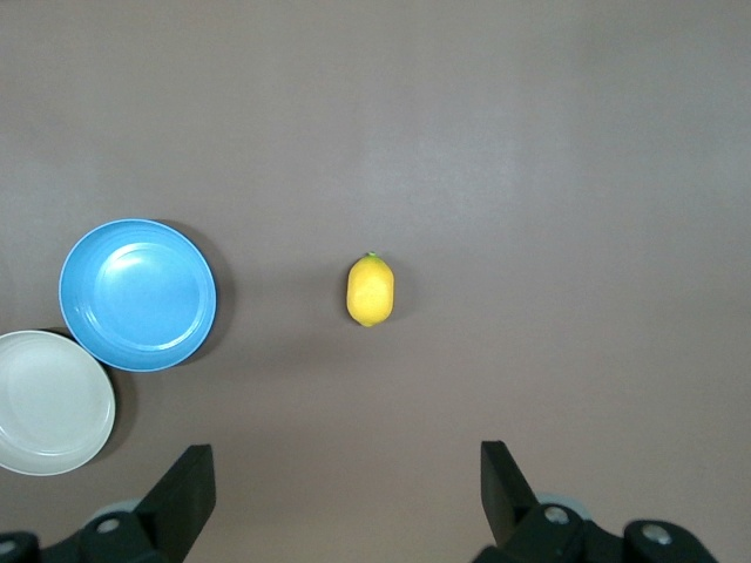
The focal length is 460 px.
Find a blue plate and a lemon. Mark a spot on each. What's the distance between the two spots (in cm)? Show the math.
Blue plate: pixel (136, 282), depth ≈ 59.1 cm
Lemon: pixel (371, 276), depth ≈ 54.8 cm
Difference across the image ≈ 30.8 cm
Depth difference = 59.1 - 54.8 = 4.3 cm
Distance = sqrt(difference across the image^2 + depth difference^2) = sqrt(30.8^2 + 4.3^2) = 31.1 cm
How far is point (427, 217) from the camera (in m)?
0.596
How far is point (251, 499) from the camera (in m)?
0.640
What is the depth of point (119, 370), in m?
0.613
